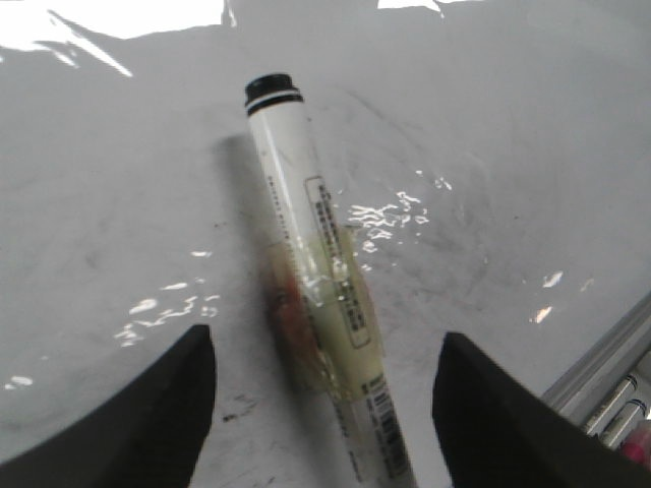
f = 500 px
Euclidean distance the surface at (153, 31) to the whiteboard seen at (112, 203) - 5.0 centimetres
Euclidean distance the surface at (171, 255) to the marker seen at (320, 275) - 4.3 centimetres
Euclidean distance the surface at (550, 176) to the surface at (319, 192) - 16.9 centimetres
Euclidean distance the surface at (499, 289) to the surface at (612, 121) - 15.2 centimetres
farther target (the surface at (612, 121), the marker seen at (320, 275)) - the surface at (612, 121)
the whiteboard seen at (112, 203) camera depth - 12.4 centimetres
